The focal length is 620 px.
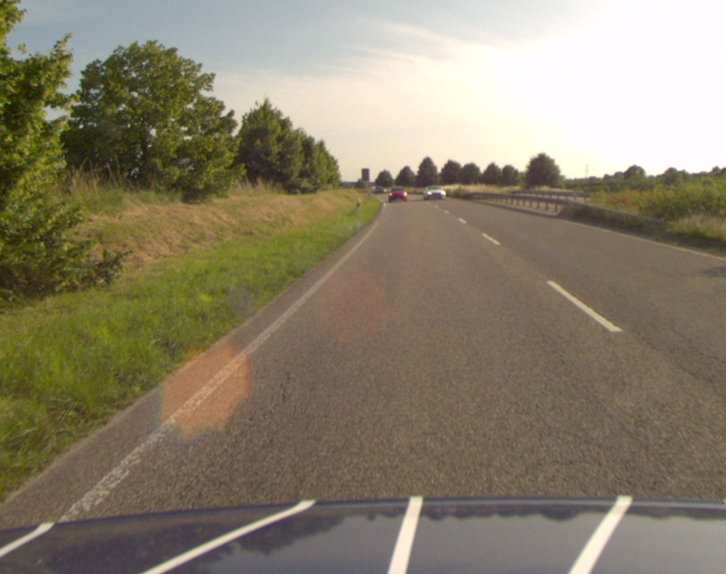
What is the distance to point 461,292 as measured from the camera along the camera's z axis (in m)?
9.49

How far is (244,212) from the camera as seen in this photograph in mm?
21109

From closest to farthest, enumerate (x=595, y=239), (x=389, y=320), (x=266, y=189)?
(x=389, y=320) < (x=595, y=239) < (x=266, y=189)

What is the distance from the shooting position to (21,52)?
10.2m

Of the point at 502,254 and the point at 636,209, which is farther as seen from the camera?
the point at 636,209

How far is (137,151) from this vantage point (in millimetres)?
22763

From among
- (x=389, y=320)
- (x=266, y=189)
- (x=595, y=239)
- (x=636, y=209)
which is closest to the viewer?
(x=389, y=320)

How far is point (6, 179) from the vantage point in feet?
29.8

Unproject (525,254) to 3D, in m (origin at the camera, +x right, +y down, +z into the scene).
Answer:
(3.73, -0.73, 13.72)

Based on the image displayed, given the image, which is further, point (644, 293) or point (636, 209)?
point (636, 209)

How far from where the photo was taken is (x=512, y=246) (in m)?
15.6

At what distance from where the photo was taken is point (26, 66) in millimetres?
9865

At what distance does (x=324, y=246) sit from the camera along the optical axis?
1546 centimetres

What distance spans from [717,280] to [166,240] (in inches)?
452

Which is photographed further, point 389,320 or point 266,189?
point 266,189

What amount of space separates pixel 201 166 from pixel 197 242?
25.4ft

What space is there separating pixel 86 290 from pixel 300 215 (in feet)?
51.3

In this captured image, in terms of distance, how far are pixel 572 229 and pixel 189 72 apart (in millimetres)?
14001

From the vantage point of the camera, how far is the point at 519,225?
75.9 feet

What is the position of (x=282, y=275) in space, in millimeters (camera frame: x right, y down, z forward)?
(-1337, -241, 11001)

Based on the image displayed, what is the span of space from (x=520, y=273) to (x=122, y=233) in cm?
846

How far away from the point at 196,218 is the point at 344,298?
9.13 m

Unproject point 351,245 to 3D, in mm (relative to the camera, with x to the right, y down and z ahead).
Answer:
(-234, -1226, 17626)
